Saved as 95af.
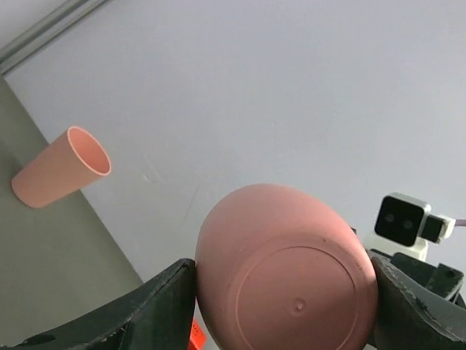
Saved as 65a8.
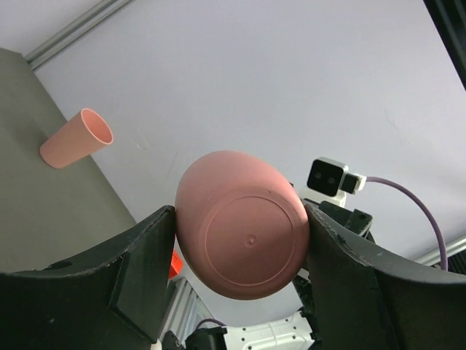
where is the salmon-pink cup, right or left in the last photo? left
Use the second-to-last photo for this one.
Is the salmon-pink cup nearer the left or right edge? left
